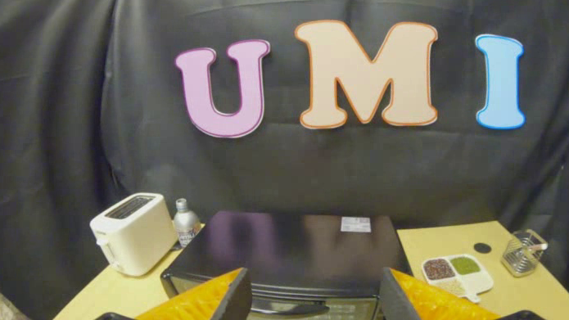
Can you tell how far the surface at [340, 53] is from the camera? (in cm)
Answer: 60.3 cm
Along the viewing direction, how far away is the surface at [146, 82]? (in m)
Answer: 0.752 m
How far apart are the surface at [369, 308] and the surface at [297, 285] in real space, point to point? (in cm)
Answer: 9.1 cm
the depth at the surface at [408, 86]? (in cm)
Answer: 59.4 cm
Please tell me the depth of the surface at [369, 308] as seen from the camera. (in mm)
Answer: 252 mm
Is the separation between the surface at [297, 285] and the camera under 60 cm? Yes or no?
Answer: Yes
